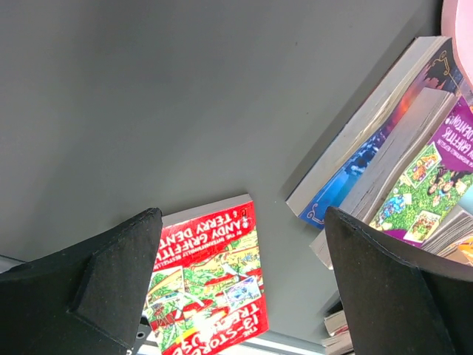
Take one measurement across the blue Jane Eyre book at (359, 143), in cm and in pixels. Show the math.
Actual span ≈ 21.0 cm
Edge pixels: (293, 211), (452, 50)
Span in pixels = √((452 - 293)² + (211 - 50)²) = 226 px
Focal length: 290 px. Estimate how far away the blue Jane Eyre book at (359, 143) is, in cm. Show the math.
Depth = focal length × actual span / span in pixels = 290 × 21.0 / 226 = 26.9 cm
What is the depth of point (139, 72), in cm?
22.1
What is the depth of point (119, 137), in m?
0.235
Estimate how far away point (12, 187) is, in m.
0.227
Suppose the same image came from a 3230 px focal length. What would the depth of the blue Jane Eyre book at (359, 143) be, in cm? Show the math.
Depth = focal length × actual span / span in pixels = 3230 × 21.0 / 226 = 300.1 cm
